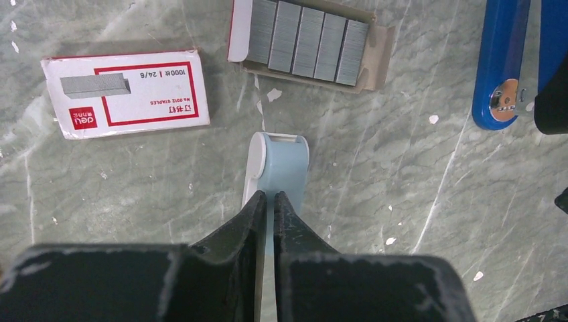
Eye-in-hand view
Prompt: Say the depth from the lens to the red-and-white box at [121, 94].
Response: About 136 mm.

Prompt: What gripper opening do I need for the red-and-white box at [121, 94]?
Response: About 36 mm.

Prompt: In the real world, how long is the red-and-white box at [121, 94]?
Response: About 69 mm.

